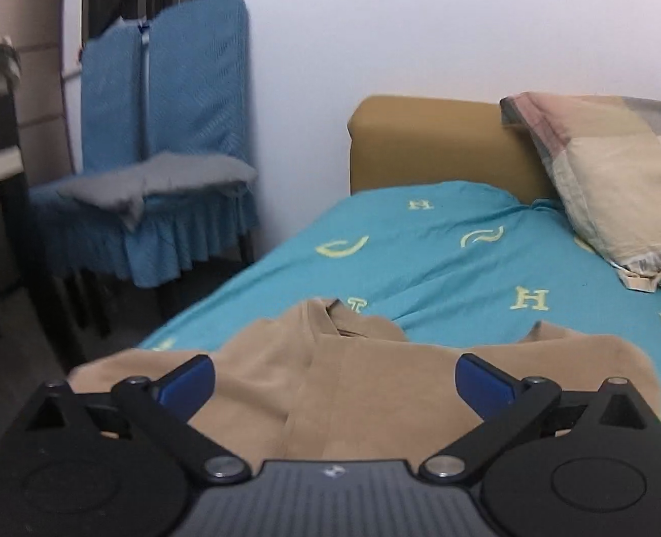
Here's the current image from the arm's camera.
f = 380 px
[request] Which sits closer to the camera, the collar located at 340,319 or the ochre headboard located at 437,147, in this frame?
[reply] the collar
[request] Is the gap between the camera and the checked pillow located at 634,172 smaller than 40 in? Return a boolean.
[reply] true
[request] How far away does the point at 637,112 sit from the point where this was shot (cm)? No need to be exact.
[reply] 47 cm
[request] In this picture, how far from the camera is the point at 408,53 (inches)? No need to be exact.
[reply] 30 in
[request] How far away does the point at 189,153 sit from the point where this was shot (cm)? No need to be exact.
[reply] 103 cm
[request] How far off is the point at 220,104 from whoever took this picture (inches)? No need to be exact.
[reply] 37 in
